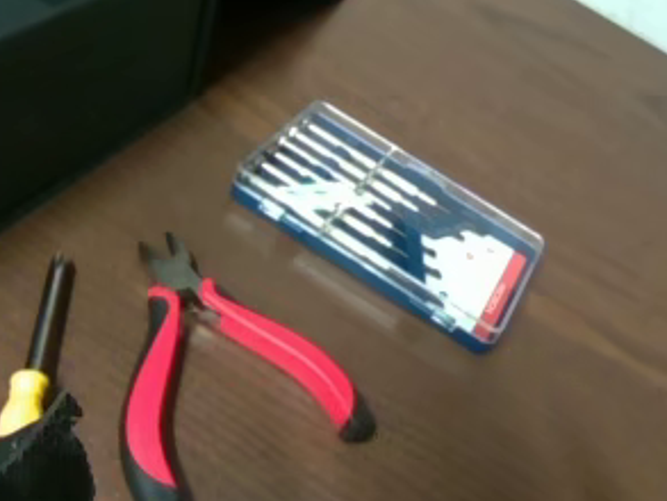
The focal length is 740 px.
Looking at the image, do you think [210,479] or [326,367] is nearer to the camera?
[210,479]

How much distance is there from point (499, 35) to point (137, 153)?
0.907 ft

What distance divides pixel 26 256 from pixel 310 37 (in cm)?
21.0

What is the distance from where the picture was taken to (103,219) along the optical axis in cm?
29.8

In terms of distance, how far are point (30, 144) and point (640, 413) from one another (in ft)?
0.86

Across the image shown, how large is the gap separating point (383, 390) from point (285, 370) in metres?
0.04

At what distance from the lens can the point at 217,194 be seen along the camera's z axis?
321mm

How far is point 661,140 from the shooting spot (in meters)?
0.46

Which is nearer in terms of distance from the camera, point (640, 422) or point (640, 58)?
point (640, 422)

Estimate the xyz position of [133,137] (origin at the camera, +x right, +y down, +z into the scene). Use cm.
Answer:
(-8.4, -4.9, 32.7)

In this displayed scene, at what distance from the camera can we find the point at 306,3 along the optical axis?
44.2 cm

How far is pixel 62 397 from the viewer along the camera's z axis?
0.697 feet

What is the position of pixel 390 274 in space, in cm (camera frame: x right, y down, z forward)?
(2.5, 1.0, 31.2)

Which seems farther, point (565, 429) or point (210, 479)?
point (565, 429)

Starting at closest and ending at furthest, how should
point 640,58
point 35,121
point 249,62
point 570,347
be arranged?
point 35,121, point 570,347, point 249,62, point 640,58

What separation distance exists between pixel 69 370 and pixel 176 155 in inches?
4.37

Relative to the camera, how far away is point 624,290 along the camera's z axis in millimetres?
353

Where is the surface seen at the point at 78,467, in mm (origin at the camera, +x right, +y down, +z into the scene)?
(-32, 28, 101)

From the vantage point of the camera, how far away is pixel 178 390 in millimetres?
259

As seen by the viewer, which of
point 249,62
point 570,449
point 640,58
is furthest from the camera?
point 640,58

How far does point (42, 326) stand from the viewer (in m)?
0.26

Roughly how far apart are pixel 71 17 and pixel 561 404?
0.757 feet

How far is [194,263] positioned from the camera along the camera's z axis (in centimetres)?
29.6
